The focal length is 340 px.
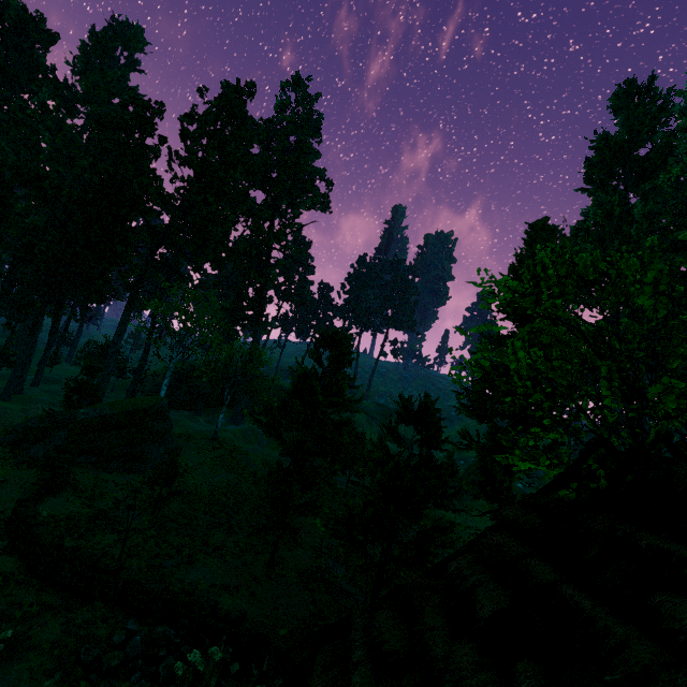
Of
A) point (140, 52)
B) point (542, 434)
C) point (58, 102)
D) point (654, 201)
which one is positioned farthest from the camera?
point (140, 52)

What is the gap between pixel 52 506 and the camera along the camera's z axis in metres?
16.4

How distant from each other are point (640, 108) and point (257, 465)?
8318cm

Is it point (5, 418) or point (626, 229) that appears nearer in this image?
point (5, 418)

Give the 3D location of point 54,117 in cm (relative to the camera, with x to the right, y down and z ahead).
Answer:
(-4840, -3780, 5747)

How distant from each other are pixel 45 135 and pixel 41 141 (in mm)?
3152

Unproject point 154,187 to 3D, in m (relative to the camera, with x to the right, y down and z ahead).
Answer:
(-21.74, -17.92, 39.41)

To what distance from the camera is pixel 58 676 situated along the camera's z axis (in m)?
7.82

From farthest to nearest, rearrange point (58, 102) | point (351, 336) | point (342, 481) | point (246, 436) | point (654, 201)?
point (58, 102), point (654, 201), point (246, 436), point (342, 481), point (351, 336)

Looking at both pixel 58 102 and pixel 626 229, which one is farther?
pixel 58 102

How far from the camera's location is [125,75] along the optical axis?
64.2 metres

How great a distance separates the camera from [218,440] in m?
33.8

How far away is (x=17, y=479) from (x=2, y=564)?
34.5ft

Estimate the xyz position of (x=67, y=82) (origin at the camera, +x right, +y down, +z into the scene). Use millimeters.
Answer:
(-49664, -46964, 61719)

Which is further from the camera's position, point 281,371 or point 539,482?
point 281,371

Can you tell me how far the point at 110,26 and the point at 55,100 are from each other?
63.5 feet

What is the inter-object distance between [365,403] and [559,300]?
2556 inches

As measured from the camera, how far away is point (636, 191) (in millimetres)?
57000

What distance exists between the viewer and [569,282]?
9281 millimetres

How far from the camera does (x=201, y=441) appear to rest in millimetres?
31406

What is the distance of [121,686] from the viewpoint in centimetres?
799

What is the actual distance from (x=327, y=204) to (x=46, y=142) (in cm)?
5065

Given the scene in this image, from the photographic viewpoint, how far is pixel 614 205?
48.8 metres
